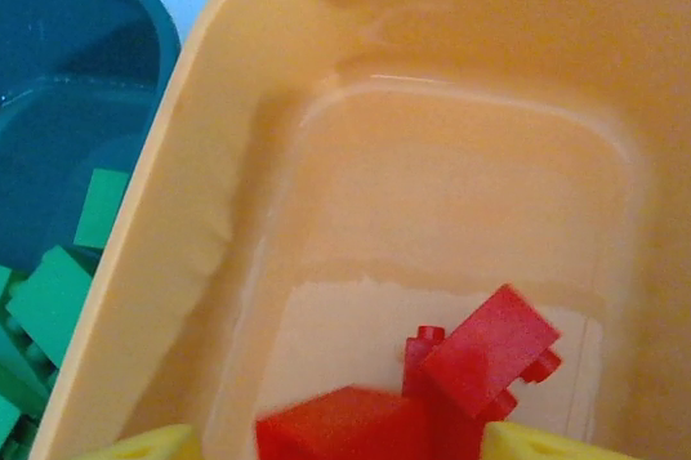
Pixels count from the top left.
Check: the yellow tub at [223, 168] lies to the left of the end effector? yep
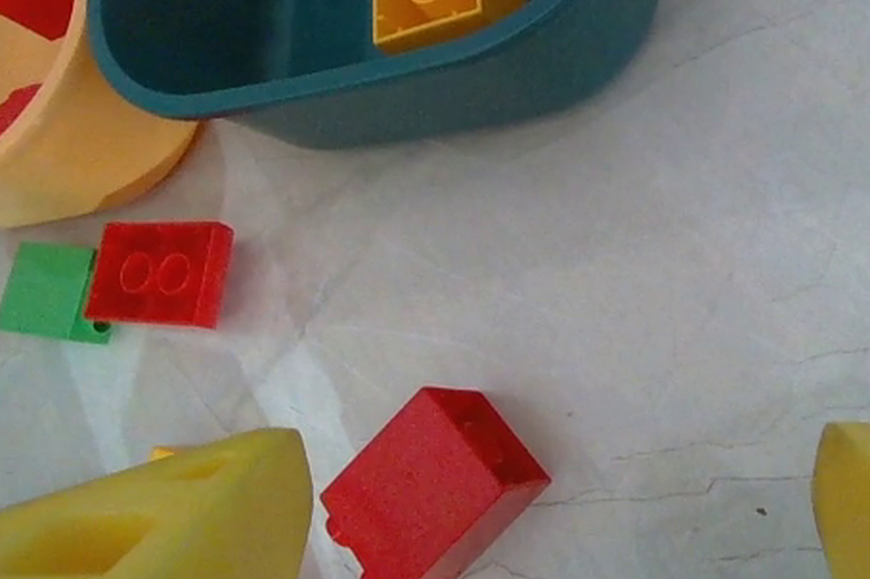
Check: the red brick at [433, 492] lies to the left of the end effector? yep
